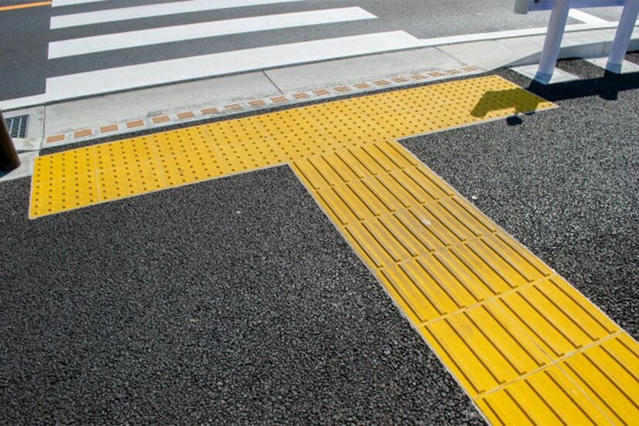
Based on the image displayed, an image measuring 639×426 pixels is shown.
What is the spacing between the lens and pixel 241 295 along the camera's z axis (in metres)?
3.60

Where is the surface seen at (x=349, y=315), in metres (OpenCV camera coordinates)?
(0.18, 0.60, 3.42)

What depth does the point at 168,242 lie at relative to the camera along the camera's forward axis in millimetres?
4090

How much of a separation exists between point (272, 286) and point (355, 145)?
6.61 ft

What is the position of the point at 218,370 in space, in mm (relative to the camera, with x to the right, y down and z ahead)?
(-538, 839, 3092)

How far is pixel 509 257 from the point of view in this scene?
3.83 m

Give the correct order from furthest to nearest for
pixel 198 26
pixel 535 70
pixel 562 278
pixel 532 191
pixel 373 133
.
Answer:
pixel 198 26 → pixel 535 70 → pixel 373 133 → pixel 532 191 → pixel 562 278

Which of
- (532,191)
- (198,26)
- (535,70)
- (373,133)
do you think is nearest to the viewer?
(532,191)

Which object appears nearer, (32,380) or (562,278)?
(32,380)

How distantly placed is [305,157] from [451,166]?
125 centimetres

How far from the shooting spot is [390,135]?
17.7ft

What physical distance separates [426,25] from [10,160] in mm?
5948

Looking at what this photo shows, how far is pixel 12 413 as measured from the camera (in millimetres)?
2904

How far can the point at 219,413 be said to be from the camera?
2.86m

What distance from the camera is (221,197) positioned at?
458 centimetres

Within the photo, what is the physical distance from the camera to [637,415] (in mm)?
2762

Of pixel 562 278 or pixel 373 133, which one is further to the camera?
pixel 373 133

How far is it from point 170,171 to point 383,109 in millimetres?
2295

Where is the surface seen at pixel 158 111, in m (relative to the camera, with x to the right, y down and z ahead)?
(-1.68, -1.06, 6.06)

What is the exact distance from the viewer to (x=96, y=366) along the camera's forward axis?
3.14 m

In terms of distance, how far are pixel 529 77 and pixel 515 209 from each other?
2893 millimetres

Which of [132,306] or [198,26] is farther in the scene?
[198,26]

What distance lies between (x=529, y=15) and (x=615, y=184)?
206 inches
